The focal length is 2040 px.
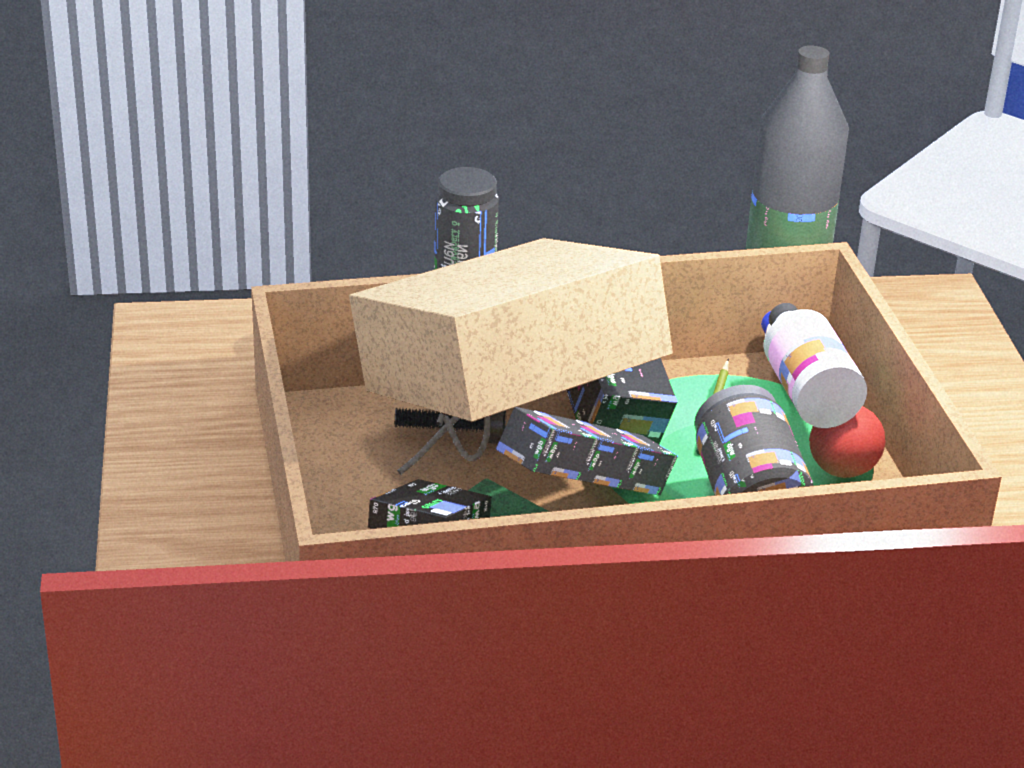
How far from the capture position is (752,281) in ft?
6.743

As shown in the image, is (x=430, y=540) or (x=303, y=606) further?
(x=430, y=540)

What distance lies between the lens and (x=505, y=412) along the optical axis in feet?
6.361

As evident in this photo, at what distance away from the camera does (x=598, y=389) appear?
1.892m

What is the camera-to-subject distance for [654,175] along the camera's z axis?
4.013m

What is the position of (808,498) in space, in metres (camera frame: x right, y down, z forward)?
(0.248, 0.096, 1.713)

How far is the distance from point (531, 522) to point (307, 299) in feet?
1.349

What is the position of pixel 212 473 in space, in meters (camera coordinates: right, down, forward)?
(-0.279, 0.083, 1.907)

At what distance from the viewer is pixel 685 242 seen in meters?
3.800

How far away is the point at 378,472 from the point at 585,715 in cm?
42.0

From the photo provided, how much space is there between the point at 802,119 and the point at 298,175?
1.633 m

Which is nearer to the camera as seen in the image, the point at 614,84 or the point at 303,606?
the point at 303,606

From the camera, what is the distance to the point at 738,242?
380.7 centimetres

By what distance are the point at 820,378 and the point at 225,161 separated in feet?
6.021

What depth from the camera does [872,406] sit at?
6.560 ft

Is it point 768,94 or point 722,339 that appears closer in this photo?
point 722,339

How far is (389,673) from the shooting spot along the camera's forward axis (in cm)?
152.6

